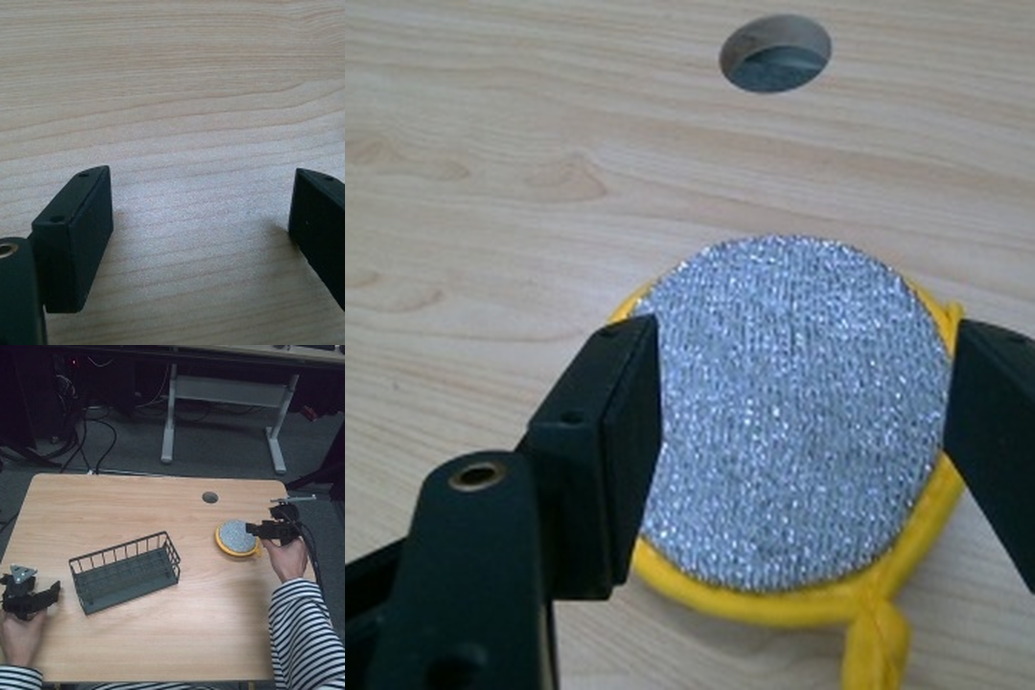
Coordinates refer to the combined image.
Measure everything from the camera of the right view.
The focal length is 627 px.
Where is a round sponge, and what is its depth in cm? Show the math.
Position in the image: (798, 418)
Edges: (787, 236), (787, 624)
Apparent size = 624 − 236 = 388 px
Actual size ≈ 11.1 cm
Distance = focal length × actual size ÷ apparent size = 627 × 11.1 ÷ 388 = 17.9 cm
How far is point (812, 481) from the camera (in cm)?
16.2
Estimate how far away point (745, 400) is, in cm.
17.4
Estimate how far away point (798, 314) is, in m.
0.183
